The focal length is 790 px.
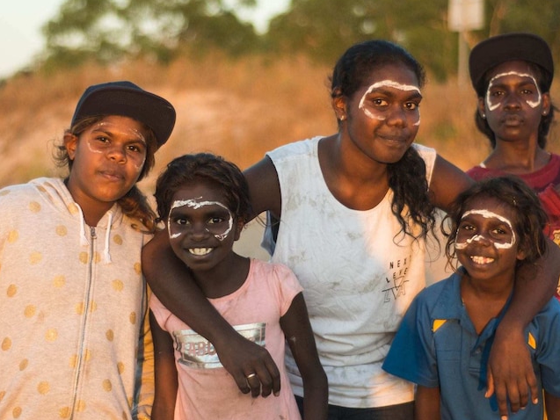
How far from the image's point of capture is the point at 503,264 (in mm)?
2581

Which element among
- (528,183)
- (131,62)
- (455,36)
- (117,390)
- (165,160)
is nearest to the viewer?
(117,390)

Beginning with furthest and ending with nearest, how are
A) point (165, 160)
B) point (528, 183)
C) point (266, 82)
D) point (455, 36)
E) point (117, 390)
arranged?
point (455, 36), point (266, 82), point (165, 160), point (528, 183), point (117, 390)

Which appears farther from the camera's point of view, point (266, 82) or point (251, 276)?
point (266, 82)

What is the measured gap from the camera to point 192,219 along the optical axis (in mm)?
2517

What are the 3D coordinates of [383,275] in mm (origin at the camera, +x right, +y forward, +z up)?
(353, 2699, -223)

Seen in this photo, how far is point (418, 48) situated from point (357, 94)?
74.7ft

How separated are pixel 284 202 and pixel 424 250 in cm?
53

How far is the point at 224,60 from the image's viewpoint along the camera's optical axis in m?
18.8

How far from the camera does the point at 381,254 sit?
8.88ft

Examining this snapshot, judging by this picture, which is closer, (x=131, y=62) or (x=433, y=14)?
(x=131, y=62)

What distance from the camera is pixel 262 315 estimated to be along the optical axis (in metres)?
2.50

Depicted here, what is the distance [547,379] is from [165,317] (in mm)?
1219

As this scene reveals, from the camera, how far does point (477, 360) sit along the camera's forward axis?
2.53m

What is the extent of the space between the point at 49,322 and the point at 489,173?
1.77 m

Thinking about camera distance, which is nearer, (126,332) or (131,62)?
(126,332)

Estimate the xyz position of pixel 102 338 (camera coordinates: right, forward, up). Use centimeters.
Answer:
(-55, 242, -40)

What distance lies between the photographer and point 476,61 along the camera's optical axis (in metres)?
3.32

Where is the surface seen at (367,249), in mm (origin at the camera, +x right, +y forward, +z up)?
(296, 2701, -136)

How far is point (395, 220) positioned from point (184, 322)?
0.82 m

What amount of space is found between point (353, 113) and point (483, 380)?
3.25ft

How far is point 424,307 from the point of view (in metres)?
2.63

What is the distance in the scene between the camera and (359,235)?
8.92ft
